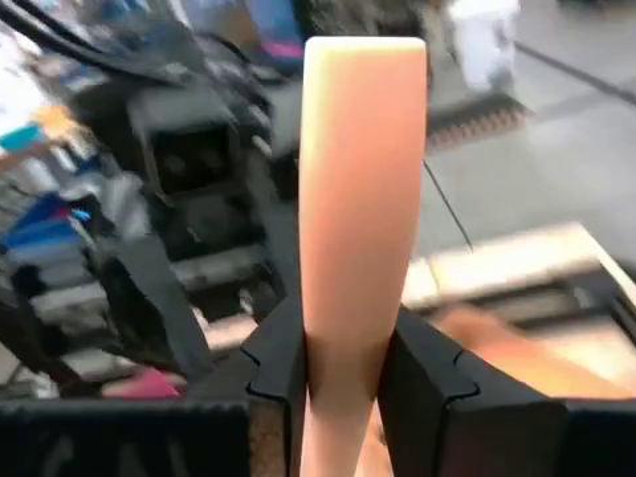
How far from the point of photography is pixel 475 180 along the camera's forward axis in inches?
95.27

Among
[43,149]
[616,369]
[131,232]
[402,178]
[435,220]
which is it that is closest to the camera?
[402,178]

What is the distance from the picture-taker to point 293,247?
220 mm

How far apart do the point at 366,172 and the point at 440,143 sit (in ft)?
10.059

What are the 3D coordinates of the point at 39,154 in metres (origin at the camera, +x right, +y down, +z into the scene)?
(-1.219, -0.368, 1.792)

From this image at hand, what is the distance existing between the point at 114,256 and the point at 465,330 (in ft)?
1.446

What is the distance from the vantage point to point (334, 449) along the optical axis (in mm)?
105

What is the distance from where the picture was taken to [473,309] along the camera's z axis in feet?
1.886

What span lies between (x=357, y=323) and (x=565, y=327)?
536 mm

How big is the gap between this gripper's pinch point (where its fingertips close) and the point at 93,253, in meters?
0.144

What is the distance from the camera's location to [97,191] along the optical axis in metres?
1.292

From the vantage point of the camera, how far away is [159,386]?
56.2cm

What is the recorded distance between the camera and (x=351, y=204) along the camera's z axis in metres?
0.072

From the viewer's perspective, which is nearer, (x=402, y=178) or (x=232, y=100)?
(x=402, y=178)

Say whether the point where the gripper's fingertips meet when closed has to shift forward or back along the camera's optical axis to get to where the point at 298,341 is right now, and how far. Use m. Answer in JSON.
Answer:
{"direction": "back", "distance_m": 0.033}

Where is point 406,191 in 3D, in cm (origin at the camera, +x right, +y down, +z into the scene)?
(1.5, -0.8, 7.2)

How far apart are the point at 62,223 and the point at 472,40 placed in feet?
9.871

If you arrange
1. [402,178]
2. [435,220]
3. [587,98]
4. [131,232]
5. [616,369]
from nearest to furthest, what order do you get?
[402,178], [131,232], [616,369], [435,220], [587,98]

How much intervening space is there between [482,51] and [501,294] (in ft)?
10.408

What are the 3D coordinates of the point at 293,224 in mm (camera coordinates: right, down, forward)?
(-13, -7, 221)

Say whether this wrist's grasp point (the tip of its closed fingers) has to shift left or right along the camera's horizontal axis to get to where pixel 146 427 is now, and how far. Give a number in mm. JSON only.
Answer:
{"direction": "left", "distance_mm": 19}

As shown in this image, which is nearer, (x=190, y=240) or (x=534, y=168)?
(x=190, y=240)

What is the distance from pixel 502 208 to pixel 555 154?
0.578 m

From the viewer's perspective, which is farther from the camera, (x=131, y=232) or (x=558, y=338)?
(x=558, y=338)

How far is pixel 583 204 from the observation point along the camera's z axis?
198.3 cm

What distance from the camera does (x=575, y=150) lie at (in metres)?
2.375

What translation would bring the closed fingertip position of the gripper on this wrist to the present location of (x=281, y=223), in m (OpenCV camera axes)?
(-0.024, -0.027, 0.114)
